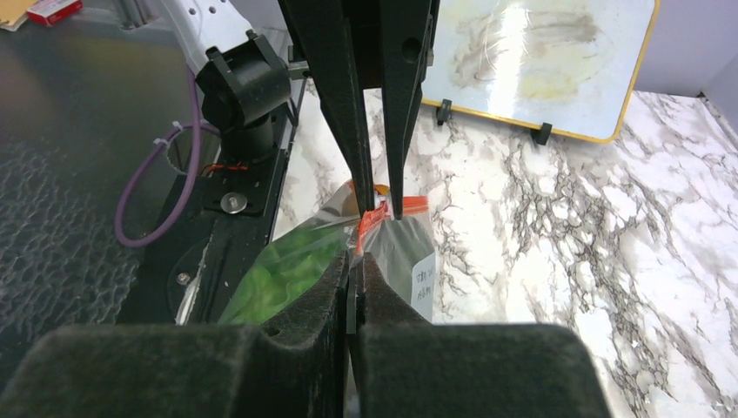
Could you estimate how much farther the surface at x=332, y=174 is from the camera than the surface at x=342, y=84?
The additional distance from the camera to the surface at x=332, y=174, beyond the surface at x=342, y=84, is 12.9 inches.
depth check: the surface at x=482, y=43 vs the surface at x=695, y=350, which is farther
Depth comparison of the surface at x=482, y=43 and the surface at x=695, y=350: the farther is the surface at x=482, y=43.
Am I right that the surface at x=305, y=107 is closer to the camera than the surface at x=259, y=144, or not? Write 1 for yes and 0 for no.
0
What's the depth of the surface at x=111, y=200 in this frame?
Along the camera's viewing axis, the surface at x=111, y=200 is 16.8 inches out.
